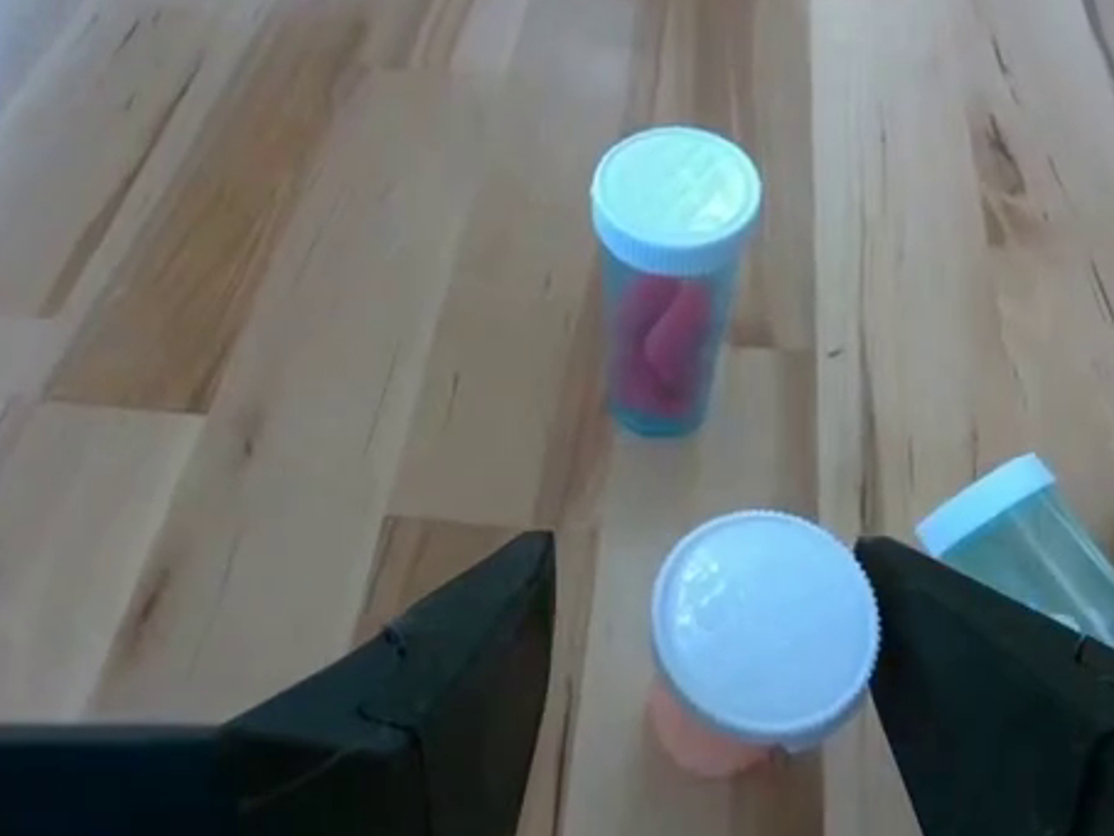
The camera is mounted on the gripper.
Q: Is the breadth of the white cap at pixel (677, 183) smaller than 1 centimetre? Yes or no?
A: No.
